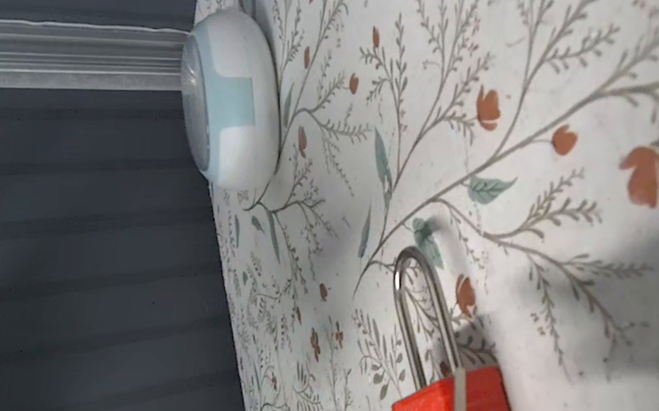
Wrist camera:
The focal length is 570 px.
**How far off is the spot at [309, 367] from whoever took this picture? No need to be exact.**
Its depth is about 345 millimetres.

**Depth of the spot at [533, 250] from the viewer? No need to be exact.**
Roughly 134 millimetres.

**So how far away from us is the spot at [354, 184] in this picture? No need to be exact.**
Looks like 249 millimetres.

